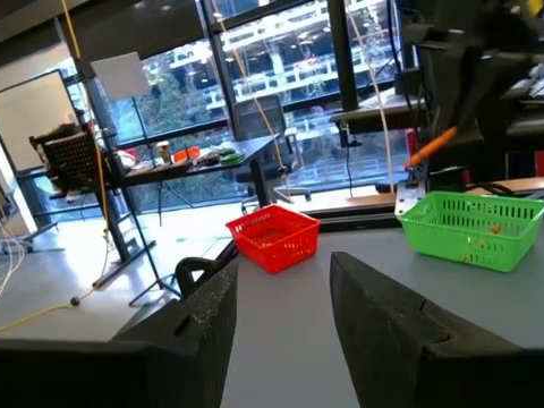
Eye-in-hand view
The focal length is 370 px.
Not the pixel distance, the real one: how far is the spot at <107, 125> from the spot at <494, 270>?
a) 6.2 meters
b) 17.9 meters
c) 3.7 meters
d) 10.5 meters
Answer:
c
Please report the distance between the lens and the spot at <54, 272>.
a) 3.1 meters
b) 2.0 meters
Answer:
a
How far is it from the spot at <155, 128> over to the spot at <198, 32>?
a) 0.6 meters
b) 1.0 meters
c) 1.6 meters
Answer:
b
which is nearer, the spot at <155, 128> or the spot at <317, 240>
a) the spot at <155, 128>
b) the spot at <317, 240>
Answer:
b
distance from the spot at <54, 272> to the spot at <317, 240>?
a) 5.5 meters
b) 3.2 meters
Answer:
b
